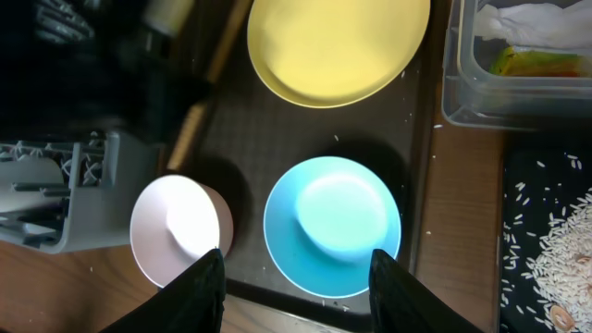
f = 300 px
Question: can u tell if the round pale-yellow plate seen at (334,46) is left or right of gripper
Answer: Right

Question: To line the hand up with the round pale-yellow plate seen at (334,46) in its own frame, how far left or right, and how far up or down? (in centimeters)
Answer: 4.1 centimeters right, then 5.4 centimeters up

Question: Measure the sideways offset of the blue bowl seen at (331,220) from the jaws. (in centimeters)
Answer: 3.7 centimeters right

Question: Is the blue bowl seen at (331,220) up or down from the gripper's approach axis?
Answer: Down

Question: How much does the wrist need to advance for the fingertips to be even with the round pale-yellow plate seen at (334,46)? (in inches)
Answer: About 10.4 inches

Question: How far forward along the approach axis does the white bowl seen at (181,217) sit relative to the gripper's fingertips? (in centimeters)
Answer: About 22.8 centimeters

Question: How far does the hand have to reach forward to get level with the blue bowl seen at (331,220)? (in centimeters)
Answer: About 18.0 centimeters

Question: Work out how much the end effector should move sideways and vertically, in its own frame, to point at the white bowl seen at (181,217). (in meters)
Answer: 0.135 meters left, then 0.136 meters down

